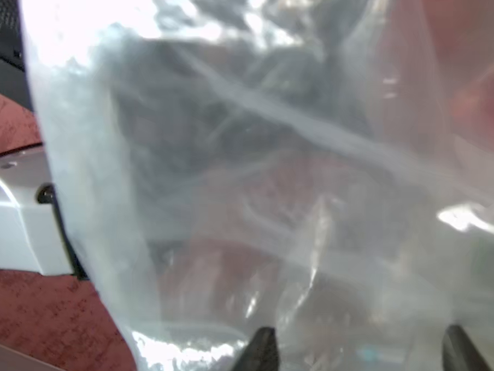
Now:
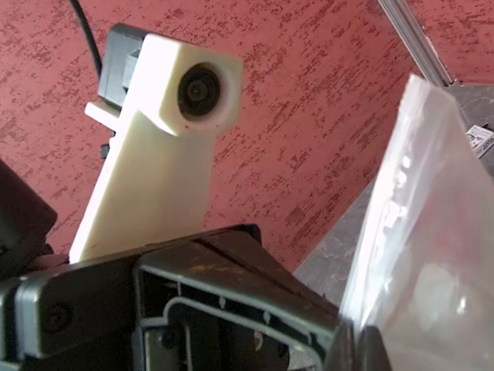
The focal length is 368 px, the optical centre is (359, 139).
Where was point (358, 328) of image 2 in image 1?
moved
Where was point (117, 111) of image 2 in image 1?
moved
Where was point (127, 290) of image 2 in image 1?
moved
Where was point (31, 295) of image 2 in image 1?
moved
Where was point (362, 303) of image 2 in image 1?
moved
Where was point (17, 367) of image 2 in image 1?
moved
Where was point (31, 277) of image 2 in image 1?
moved
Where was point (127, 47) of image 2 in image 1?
moved
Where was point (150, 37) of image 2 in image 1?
moved
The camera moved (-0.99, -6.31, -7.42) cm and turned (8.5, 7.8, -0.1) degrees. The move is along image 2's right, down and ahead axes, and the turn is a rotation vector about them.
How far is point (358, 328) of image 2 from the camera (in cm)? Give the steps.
In image 1: it moved, so can't triangulate
Depth ≈ 9.1 cm
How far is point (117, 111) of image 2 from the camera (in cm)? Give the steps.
In image 1: it moved, so can't triangulate
Depth ≈ 13.8 cm
